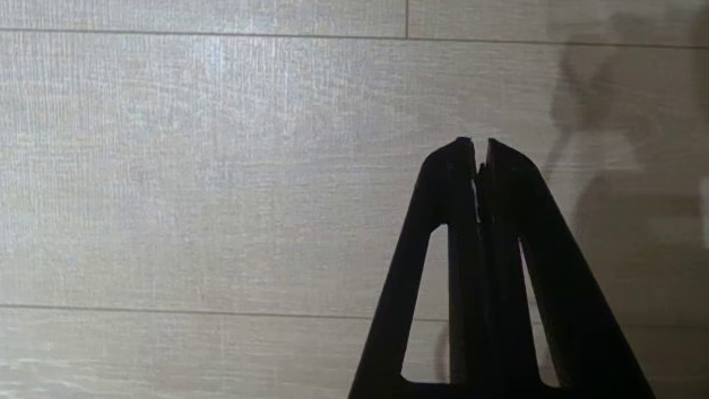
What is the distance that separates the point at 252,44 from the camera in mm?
490

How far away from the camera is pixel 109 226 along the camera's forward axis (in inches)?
20.88

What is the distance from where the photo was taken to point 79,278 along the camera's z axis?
0.542 m

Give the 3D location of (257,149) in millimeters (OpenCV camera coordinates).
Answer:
(-64, -34, 506)

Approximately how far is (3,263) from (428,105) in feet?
1.057

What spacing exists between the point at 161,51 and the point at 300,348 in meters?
0.227

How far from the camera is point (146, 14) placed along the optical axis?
492 millimetres

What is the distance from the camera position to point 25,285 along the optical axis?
54.8cm

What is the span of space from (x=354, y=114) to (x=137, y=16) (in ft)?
0.508

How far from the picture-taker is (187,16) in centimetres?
48.9

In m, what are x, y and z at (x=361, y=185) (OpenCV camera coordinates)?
(0.006, -0.010, 0.505)

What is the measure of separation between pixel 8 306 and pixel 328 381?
0.780 feet

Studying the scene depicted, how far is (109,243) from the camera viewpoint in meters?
0.533

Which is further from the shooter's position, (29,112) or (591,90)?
(29,112)

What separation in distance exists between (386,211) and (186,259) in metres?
0.146

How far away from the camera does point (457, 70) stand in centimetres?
48.1

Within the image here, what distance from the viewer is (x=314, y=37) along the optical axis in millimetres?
485

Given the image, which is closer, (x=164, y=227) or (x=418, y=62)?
(x=418, y=62)

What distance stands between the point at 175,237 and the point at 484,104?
0.233m

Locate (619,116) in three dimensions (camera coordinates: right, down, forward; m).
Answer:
(0.176, -0.055, 0.477)
